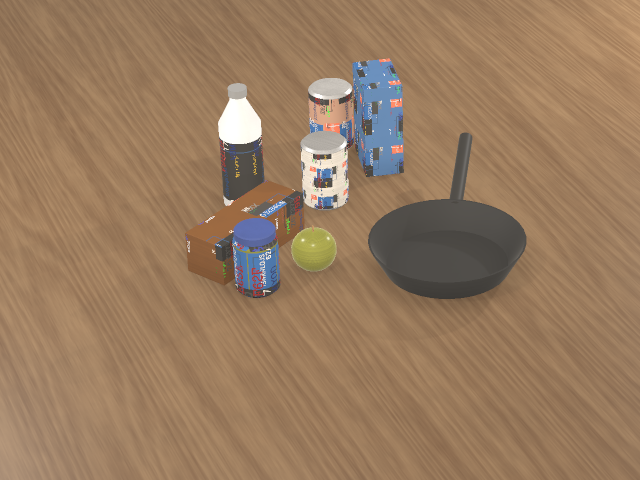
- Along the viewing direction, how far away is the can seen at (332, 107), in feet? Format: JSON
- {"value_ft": 10.4}
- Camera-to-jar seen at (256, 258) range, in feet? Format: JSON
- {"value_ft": 9.2}
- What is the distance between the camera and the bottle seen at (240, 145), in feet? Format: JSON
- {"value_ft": 9.9}
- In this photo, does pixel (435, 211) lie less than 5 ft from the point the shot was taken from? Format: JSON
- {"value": false}
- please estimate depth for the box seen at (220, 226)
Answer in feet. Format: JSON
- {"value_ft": 9.5}
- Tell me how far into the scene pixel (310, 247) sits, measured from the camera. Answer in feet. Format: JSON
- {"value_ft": 9.4}
